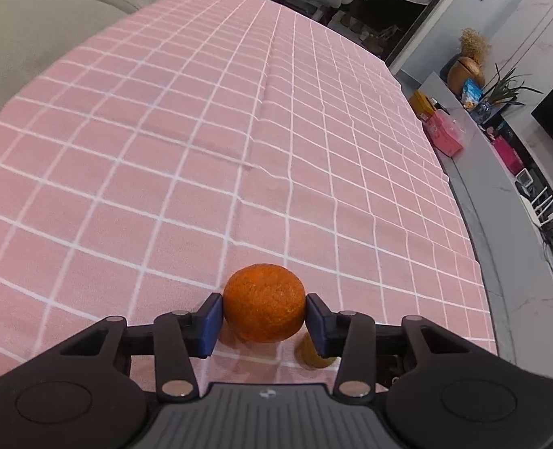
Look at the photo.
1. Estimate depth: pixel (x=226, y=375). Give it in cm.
As far as I can tell, pixel (x=226, y=375) is 15.4 cm from the camera.
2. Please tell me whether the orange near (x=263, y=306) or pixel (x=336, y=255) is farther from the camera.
Between the orange near (x=263, y=306) and pixel (x=336, y=255), the greater distance from the camera belongs to pixel (x=336, y=255).
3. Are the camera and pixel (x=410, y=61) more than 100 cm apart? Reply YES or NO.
YES
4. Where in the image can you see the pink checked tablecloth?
(x=184, y=141)
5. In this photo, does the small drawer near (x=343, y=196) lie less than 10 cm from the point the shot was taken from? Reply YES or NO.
There isn't a small drawer in this view.
